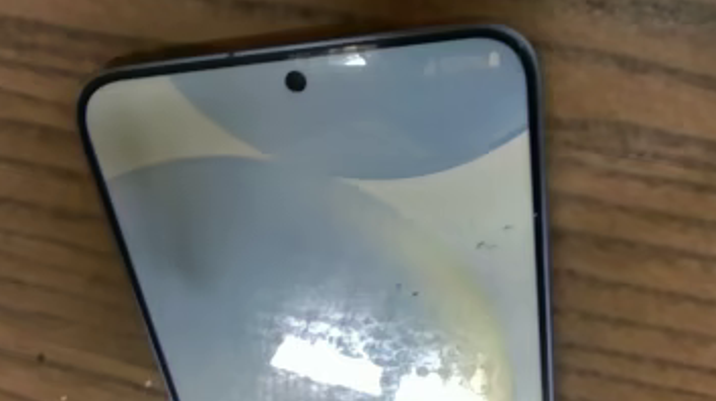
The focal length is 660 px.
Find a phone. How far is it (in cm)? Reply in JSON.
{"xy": [317, 167], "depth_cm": 11.0}
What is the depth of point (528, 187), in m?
0.11
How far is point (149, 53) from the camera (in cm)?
11.0
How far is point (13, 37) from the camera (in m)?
0.11
